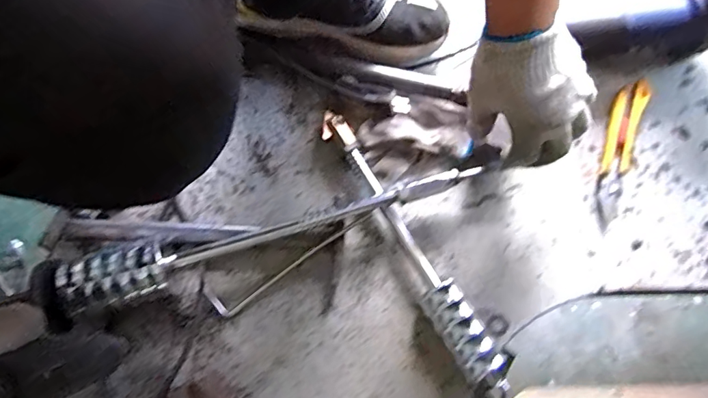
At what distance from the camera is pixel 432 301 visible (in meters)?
0.509

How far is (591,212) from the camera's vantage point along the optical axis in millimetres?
564

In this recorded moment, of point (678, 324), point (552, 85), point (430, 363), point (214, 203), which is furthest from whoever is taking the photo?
point (678, 324)

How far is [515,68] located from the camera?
0.415 meters

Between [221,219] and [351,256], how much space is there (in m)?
0.154

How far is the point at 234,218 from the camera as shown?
21.79 inches

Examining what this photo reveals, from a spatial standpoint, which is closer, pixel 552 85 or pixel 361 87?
pixel 552 85

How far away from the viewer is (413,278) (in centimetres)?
52.9

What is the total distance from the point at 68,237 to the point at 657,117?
0.707 meters

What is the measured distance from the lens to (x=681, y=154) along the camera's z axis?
58.3 centimetres

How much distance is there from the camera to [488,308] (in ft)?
1.751

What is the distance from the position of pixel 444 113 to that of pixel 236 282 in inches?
12.24

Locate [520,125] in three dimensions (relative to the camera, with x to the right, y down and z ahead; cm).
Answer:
(15.3, -6.8, 44.5)

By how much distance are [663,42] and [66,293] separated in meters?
0.733

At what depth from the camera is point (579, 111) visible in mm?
457

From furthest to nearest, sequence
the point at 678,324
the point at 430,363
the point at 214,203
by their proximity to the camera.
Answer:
the point at 678,324, the point at 214,203, the point at 430,363

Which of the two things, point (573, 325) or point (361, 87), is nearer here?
point (361, 87)

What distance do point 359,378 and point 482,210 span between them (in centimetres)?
23.5

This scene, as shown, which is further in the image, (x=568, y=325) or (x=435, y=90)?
(x=568, y=325)

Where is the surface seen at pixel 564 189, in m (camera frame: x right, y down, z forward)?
(0.248, -0.012, 0.571)

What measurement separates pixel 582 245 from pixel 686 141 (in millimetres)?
189

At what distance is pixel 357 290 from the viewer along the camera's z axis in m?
0.538

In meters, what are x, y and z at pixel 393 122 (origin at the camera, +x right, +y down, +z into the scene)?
(0.047, -0.091, 0.569)
